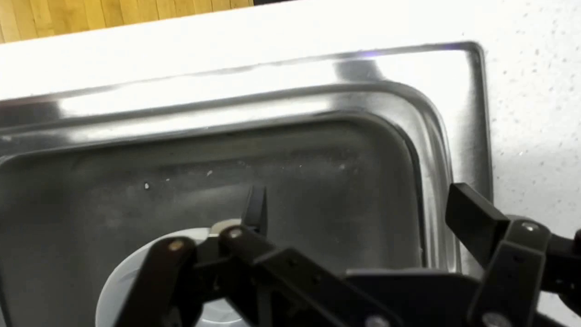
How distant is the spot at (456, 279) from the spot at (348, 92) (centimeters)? 17 cm.
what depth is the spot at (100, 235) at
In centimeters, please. 35 cm.
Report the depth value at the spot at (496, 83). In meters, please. 0.23 m.
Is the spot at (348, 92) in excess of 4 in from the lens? Yes.
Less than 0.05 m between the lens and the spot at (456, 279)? No.
